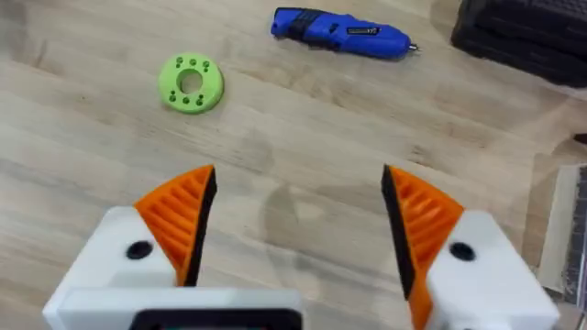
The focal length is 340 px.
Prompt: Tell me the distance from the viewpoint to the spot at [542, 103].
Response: approx. 53.2 cm

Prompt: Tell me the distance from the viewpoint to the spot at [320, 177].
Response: approx. 50.2 cm

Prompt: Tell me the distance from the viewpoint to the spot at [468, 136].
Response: approx. 52.1 cm

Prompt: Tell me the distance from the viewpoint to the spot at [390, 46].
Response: approx. 48.6 cm

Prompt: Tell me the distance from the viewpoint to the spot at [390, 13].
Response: approx. 53.3 cm

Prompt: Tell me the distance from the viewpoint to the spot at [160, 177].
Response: approx. 48.8 cm

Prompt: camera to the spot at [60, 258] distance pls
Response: approx. 47.3 cm

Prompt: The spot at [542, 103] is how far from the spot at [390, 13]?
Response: approx. 28.1 cm

